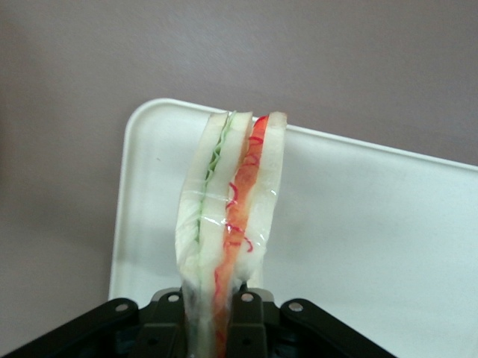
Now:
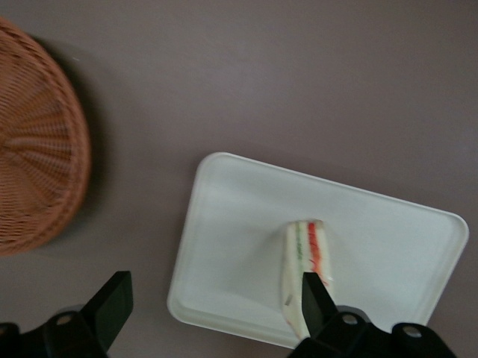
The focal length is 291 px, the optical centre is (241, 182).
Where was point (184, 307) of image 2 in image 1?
hidden
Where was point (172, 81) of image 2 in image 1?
out of view
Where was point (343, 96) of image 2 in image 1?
out of view
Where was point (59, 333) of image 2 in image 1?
on the gripper
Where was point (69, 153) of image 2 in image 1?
out of view
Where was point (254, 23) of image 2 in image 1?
out of view
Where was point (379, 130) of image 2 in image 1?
[428, 51]
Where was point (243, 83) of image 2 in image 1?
out of view
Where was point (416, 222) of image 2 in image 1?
out of view
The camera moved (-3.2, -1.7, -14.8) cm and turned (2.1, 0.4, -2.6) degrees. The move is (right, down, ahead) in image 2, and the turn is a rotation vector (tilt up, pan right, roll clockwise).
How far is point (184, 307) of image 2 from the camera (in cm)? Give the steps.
Same point in image 1: hidden, so can't triangulate
Estimated depth ≈ 43.6 cm
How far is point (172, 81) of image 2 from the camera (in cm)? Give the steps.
Same point in image 1: out of view, so can't triangulate
Estimated depth ≈ 36.5 cm
